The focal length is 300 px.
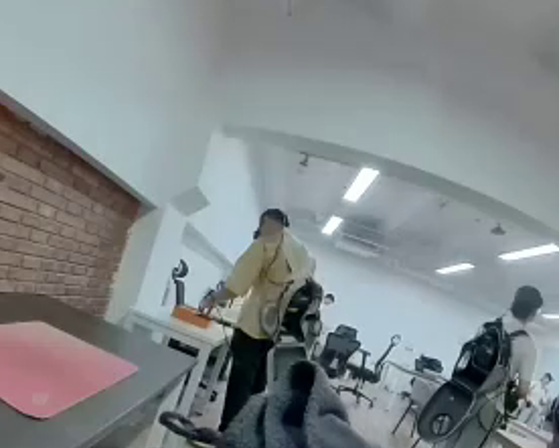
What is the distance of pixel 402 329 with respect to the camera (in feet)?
18.440

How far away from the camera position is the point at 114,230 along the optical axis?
1643mm

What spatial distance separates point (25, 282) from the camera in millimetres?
968

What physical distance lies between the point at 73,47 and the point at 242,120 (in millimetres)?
1257

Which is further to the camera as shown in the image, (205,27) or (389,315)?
(389,315)

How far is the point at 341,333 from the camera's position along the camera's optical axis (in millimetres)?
5051

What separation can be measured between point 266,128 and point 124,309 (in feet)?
4.890

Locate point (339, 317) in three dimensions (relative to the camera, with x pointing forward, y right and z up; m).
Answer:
(5.555, 1.128, -1.619)

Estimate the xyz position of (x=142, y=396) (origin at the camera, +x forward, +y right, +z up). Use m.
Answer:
(0.562, -0.292, -0.385)

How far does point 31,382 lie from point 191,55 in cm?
204.0

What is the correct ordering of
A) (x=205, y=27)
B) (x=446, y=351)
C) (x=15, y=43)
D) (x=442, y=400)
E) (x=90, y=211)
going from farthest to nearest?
(x=446, y=351)
(x=205, y=27)
(x=442, y=400)
(x=90, y=211)
(x=15, y=43)

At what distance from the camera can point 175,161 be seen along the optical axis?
1972mm

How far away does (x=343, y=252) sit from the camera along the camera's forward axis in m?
5.912

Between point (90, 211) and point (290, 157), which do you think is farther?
point (290, 157)

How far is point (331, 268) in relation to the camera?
5.756 meters

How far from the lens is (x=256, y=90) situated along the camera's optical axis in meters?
2.175

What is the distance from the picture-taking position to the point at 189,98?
1.986 meters

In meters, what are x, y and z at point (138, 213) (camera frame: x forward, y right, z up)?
(1.885, -0.899, 0.100)

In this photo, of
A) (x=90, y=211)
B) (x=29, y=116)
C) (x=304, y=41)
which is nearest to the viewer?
(x=29, y=116)

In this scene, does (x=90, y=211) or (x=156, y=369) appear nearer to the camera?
(x=156, y=369)

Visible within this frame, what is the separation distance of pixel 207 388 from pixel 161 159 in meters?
1.751

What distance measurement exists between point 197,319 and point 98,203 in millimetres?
943

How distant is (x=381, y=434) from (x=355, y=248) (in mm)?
3306
